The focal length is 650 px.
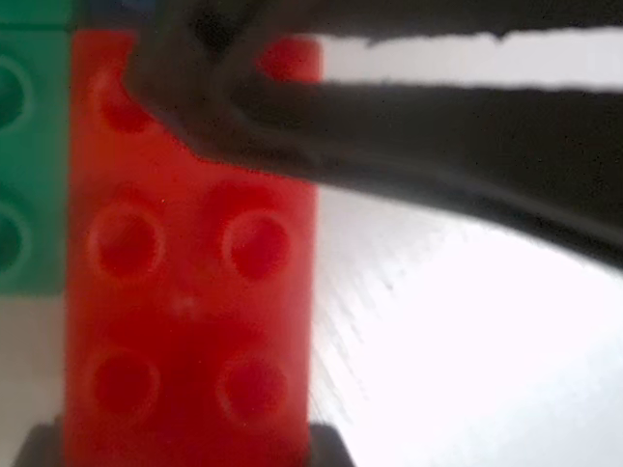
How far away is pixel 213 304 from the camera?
3.35 inches

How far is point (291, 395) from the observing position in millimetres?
89

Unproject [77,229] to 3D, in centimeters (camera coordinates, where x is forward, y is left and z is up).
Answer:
(8.0, 3.0, 0.0)

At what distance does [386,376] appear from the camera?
0.436 feet

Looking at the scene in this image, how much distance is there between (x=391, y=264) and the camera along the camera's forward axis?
128mm

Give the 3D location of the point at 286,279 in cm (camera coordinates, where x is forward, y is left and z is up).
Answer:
(8.7, 0.4, -0.5)

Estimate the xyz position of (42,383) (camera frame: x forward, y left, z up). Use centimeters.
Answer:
(11.9, 5.0, -2.6)

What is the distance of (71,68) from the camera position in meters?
0.076

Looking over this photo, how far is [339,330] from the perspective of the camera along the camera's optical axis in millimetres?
129

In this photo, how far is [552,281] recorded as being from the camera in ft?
0.444

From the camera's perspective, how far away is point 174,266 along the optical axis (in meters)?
0.083

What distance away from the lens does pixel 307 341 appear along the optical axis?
8.9cm
